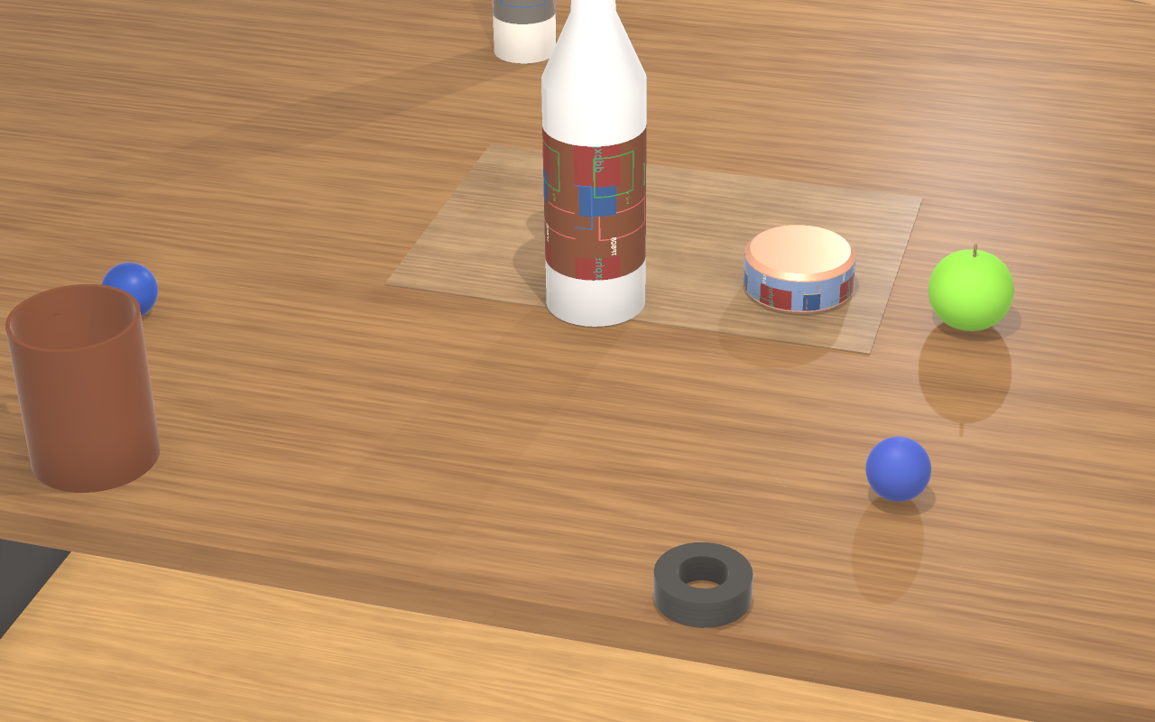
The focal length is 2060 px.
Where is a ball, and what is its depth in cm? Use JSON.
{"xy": [898, 468], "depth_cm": 133.2}
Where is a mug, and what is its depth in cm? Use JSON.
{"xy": [84, 388], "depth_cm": 133.6}
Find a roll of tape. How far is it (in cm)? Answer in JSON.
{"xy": [697, 600], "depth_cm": 124.3}
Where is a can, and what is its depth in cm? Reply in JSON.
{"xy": [799, 269], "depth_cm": 154.8}
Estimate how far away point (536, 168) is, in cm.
177.3
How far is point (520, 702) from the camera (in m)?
2.371
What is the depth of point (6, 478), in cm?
139.3
